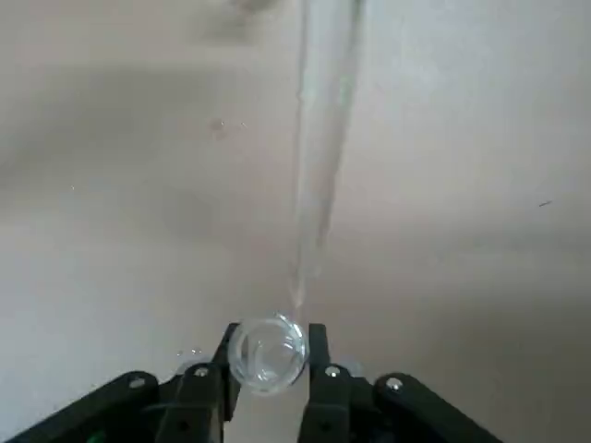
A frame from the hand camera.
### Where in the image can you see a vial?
(269, 353)

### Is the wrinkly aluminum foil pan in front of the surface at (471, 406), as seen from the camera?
I'd need a view that shows the wrinkly aluminum foil pan, and this one doesn't.

